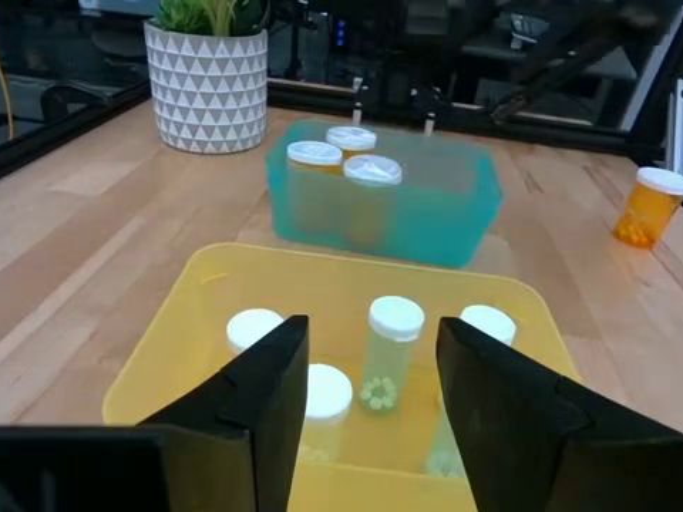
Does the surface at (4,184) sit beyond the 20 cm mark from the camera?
Yes
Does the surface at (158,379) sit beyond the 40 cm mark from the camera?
No
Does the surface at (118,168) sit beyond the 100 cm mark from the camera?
No
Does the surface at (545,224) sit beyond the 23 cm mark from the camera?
Yes
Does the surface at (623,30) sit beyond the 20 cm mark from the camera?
Yes
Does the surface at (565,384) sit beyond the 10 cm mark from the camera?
No
